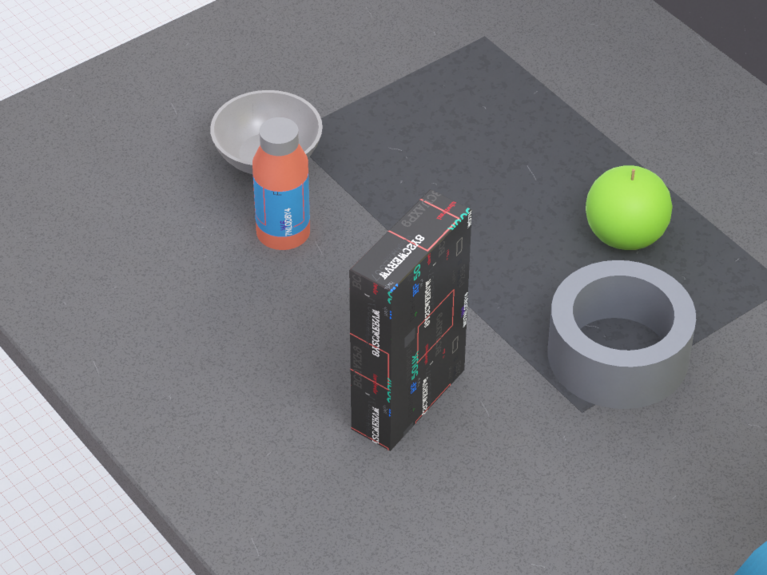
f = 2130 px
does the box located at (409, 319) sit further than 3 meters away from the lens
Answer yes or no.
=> no
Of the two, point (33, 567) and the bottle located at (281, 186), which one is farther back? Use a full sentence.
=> Of the two, point (33, 567) and the bottle located at (281, 186), the farther is point (33, 567).
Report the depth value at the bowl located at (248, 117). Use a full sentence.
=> The bowl located at (248, 117) appears at a camera distance of 1.79 meters.
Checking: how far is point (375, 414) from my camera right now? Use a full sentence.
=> Point (375, 414) is at a depth of 1.54 meters.
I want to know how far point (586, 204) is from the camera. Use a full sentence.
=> In this image, the depth of point (586, 204) is roughly 1.69 meters.
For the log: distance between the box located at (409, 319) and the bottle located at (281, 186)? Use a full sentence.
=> The direct distance between the box located at (409, 319) and the bottle located at (281, 186) works out to 0.22 meters.
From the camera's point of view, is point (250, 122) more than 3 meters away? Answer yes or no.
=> no
